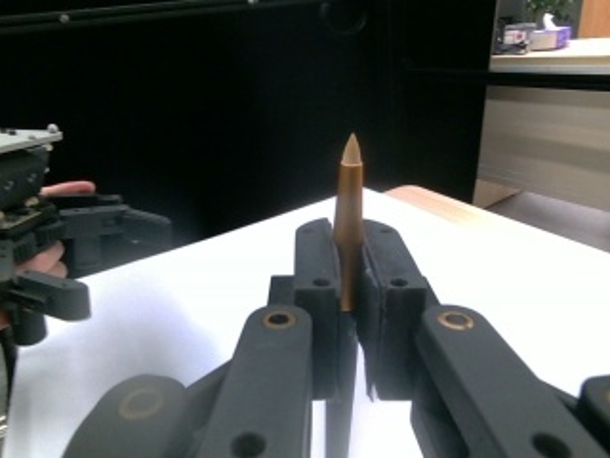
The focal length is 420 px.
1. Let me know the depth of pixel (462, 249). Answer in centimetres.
The camera is 47.5 cm from pixel (462, 249).
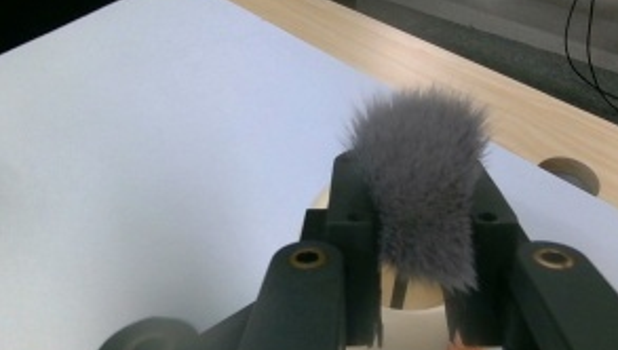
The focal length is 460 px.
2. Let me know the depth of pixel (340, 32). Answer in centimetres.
The camera is 52.0 cm from pixel (340, 32).
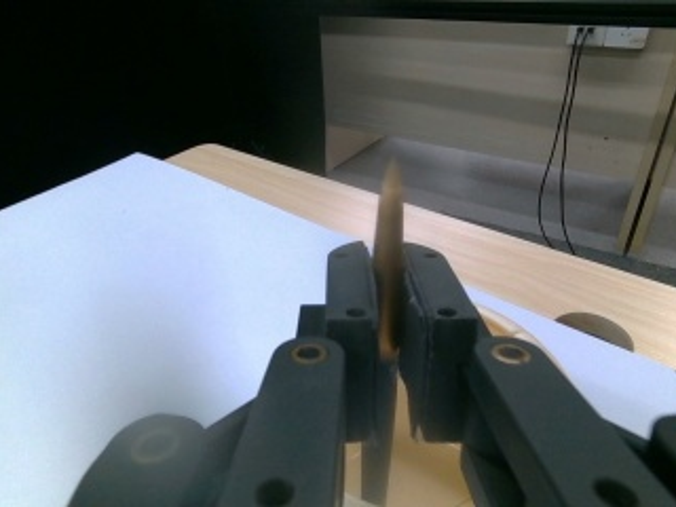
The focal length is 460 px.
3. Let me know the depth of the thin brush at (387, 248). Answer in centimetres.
The camera is 9.2 cm from the thin brush at (387, 248).
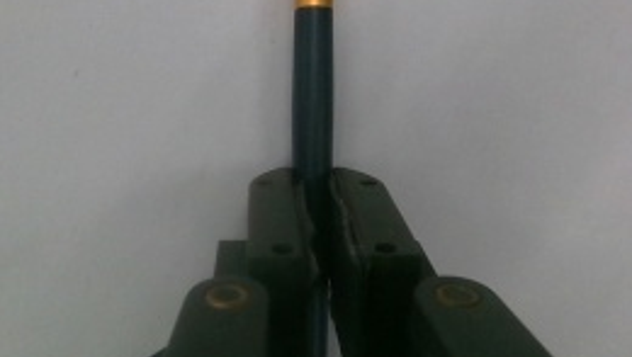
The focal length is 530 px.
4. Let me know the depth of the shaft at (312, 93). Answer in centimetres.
The camera is 9.5 cm from the shaft at (312, 93).
